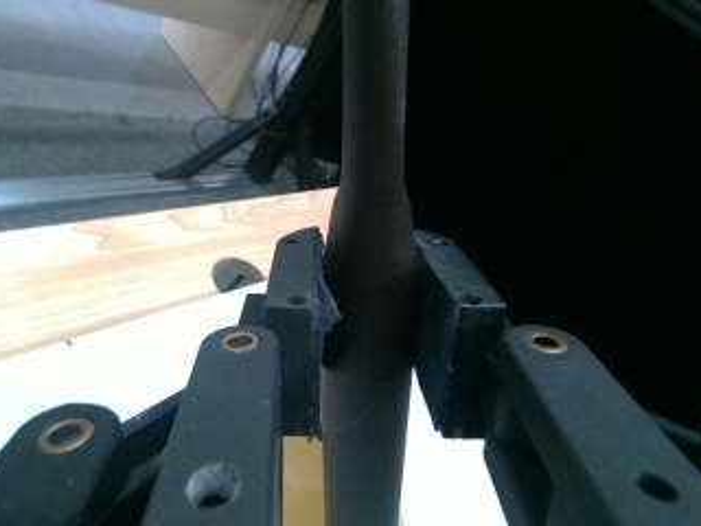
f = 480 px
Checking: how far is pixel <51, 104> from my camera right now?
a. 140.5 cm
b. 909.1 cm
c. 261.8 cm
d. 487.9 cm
a.
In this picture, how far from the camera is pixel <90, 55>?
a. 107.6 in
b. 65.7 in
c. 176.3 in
b.
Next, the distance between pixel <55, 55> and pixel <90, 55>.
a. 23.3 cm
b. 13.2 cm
b.
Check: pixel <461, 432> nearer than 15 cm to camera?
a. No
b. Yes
b.
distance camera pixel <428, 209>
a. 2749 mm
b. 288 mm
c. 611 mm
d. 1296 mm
d.
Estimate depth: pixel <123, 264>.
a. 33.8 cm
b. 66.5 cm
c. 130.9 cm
a.
